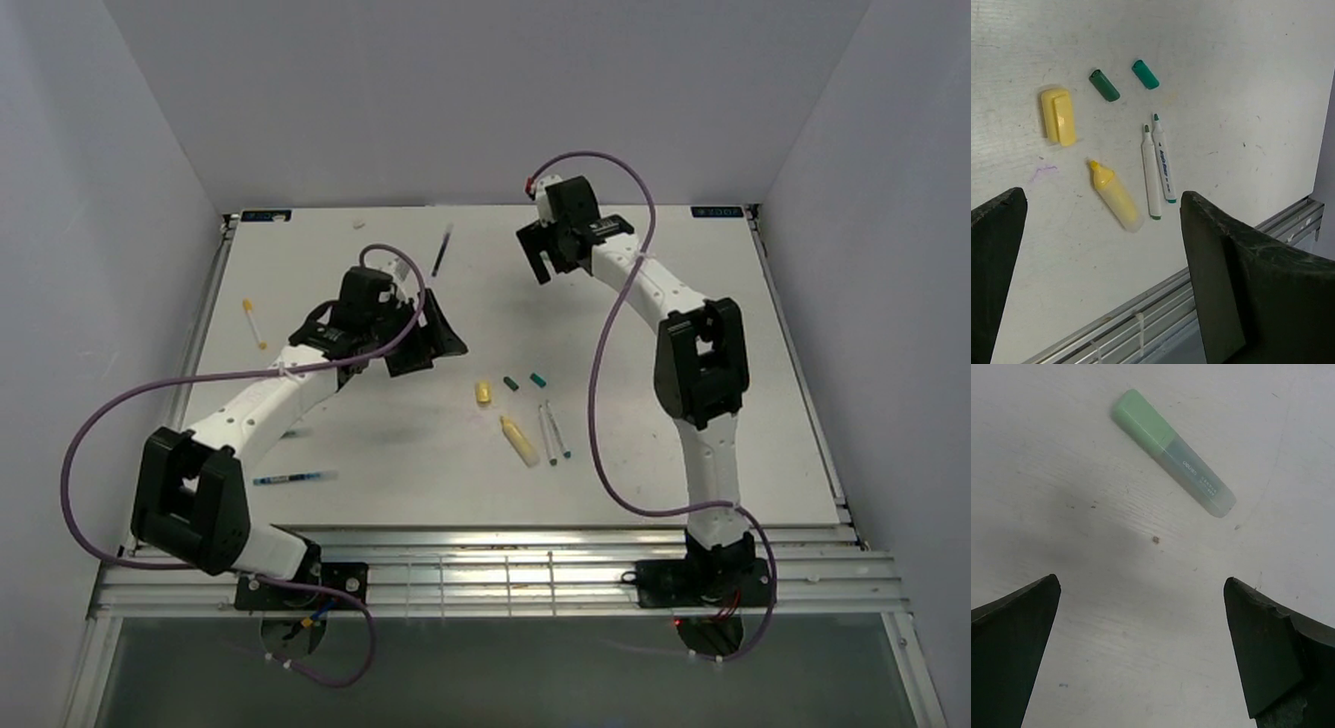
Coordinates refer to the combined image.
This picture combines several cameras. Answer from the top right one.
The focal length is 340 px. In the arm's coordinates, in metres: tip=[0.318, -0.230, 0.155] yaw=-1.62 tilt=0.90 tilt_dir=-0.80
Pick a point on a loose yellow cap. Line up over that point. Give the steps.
Loose yellow cap: pixel (1058, 116)
Going straight down, the gripper lands at: (985, 142)
Error right in the picture ~ 0.051 m
Error up in the picture ~ 0.017 m
Picture right, in the arm's axes = (cos(yaw), sin(yaw)) = (cos(-1.62), sin(-1.62)) = (-0.049, -0.999)
Picture up, in the arm's axes = (-sin(yaw), cos(yaw)) = (0.999, -0.049)
Move = error right * picture right + error up * picture up = 0.051 * (-0.049, -0.999) + 0.017 * (0.999, -0.049) = (0.014, -0.052) m
Target = tip + move = (0.318, -0.230) + (0.014, -0.052) = (0.332, -0.282) m
Distance to move = sqrt(0.014**2 + (-0.052)**2) = 0.054 m
Lined up to begin with (within 0.02 m)? 0.054 >= 0.02, so no
